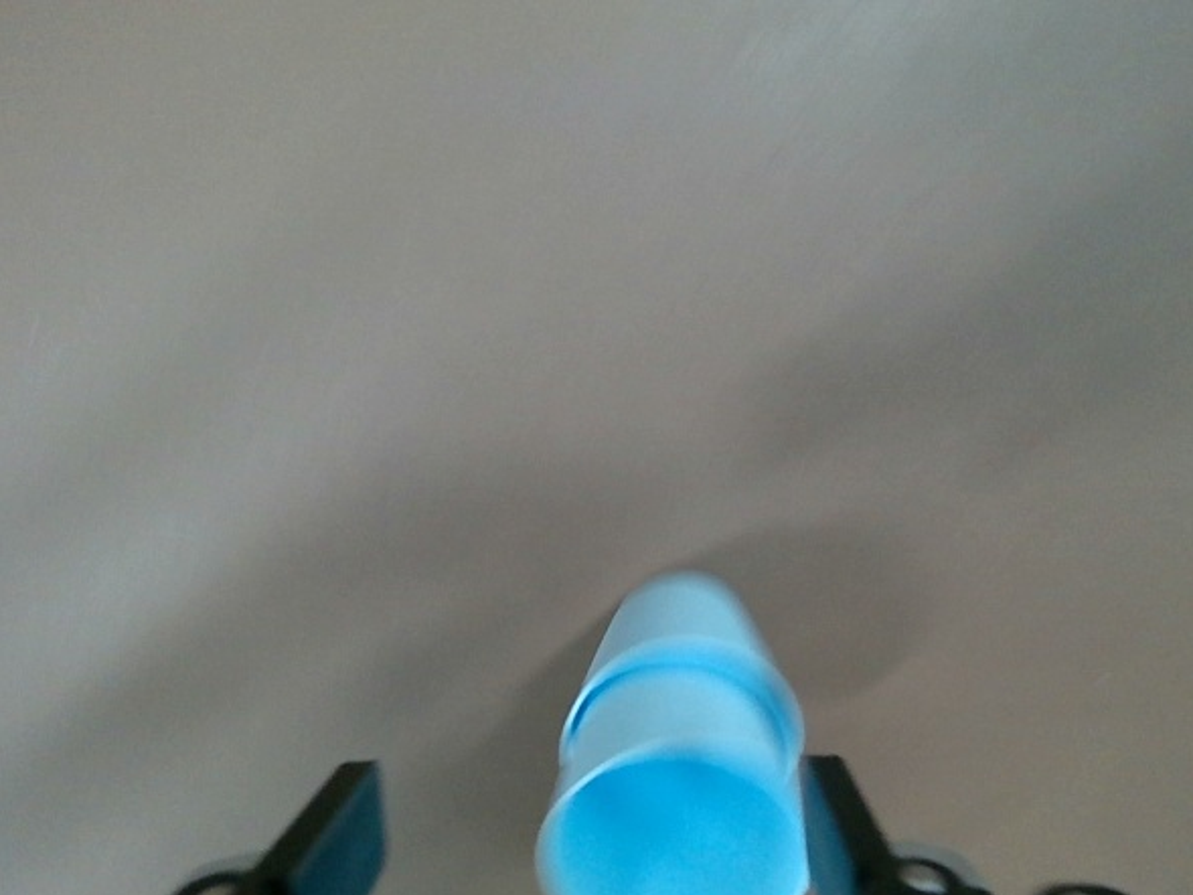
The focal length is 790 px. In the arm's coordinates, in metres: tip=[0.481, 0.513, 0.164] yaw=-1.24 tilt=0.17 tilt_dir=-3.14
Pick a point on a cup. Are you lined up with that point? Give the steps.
Cup: at (628, 889)
Where the gripper would land: (640, 528)
Offset right in the image ≈ 0.005 m
Offset up in the image ≈ -0.053 m
Image right, in the arm's axes = (cos(yaw), sin(yaw)) = (cos(-1.24), sin(-1.24)) = (0.325, -0.946)
Image up, in the arm's axes = (-sin(yaw), cos(yaw)) = (0.946, 0.325)
Move = offset right · image right + offset up · image up = 0.005 · (0.325, -0.946) + (-0.053) · (0.946, 0.325) = (-0.049, -0.022) m
Target = tip + move = (0.481, 0.513) + (-0.049, -0.022) = (0.432, 0.491) m
Length of the move = √((-0.049)² + (-0.022)²) = 0.054 m
Lined up (within 0.02 m)? 0.054 ≥ 0.02, so no
